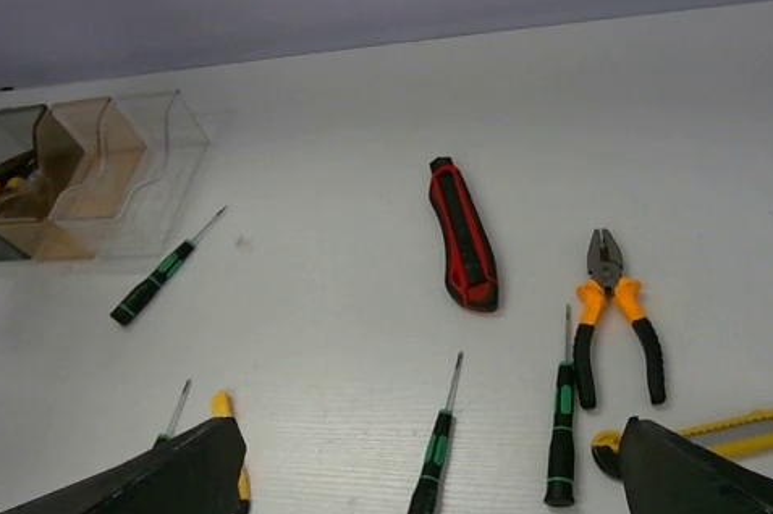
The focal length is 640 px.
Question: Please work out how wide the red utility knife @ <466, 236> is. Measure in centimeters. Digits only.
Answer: 3.2

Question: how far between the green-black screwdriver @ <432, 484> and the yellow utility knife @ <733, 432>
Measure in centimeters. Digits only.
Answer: 18.6

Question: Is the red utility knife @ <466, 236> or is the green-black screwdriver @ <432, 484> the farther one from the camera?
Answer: red utility knife

